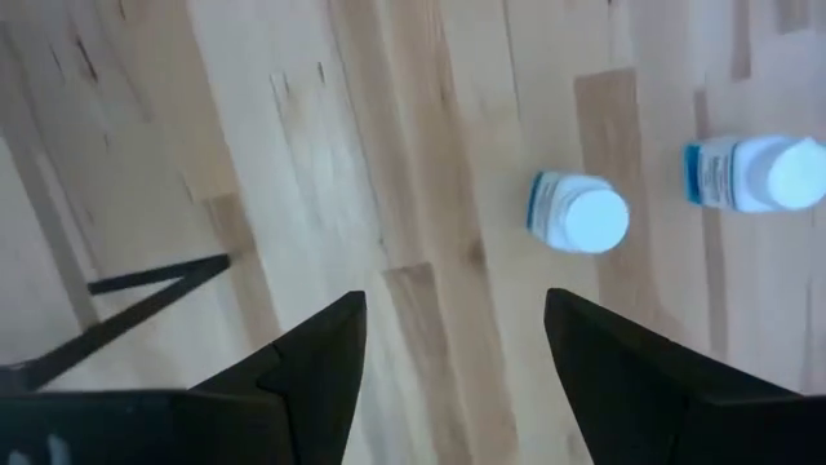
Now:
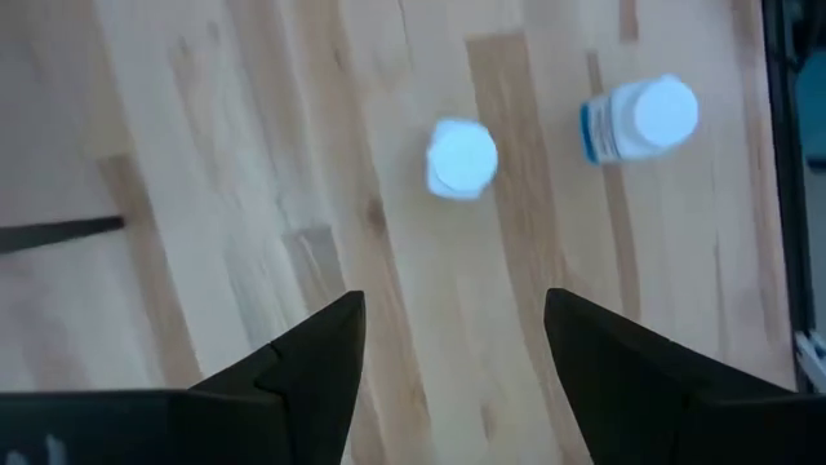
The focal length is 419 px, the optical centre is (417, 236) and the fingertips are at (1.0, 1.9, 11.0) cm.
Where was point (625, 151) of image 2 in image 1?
[744, 206]
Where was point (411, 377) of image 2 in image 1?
[502, 405]
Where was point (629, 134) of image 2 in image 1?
[754, 193]
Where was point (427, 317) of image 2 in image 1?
[521, 349]
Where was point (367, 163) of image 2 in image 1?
[469, 204]
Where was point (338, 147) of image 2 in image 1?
[442, 189]
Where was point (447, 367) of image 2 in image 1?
[537, 396]
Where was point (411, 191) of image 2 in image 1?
[511, 231]
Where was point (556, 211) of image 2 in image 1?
[653, 250]
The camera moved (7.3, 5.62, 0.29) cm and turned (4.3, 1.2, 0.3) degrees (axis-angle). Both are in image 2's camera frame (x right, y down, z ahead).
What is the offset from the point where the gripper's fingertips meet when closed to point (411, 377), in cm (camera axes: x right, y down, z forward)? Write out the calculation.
Same point in image 1: (502, 405)
Lens distortion: small
Without the rotation = (502, 405) rotated by (-4.3, -1.2, -0.3) degrees = (497, 442)
Shift in x = 497 − 411 = 86 px
Pixels from centre = 497 − 417 = 80 px
Depth = (focal length × move right − pixels from centre × move ahead) / shift = (419 × 7.3 − 80 × 0.29) / 86 = (3058.7 − 23.2) / 86 = 3035.5 / 86 = 35.3 cm
Right of the camera = (x − centre x) × depth / focal length = (411 − 417) × 35.3 / 419 = -0.5 cm
Down from the camera = (y − centre y) × depth / focal length = (377 − 236) × 35.3 / 419 = 11.9 cm
From the fingertips = (right, down, depth) − fingertips = (-0.5, 11.9, 35.3) − (1.0, 1.9, 11.0) = (-1.5, 10.0, 24.3) cm
If I closed now, would that point be between the fingertips? no
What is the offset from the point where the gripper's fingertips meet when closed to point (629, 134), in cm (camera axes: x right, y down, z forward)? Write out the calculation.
Same point in image 1: (754, 193)
Lens distortion: small
Without the rotation = (754, 193) rotated by (-4.3, -1.2, -0.3) degrees = (738, 223)
Shift in x = 738 − 629 = 109 px
Pixels from centre = 738 − 417 = 321 px
Depth = (focal length × move right − pixels from centre × move ahead) / shift = (419 × 7.3 − 321 × 0.29) / 109 = (3058.7 − 93.09) / 109 = 2965.61 / 109 = 27.2 cm
Right of the camera ≈ 13.9 cm
Down from the camera ≈ -6.7 cm
From the fingertips = (right, down, depth) − fingertips = (13.9, -6.7, 27.2) − (1.0, 1.9, 11.0) = (12.9, -8.6, 16.2) cm
If I closed now, would that point be between the fingertips? no
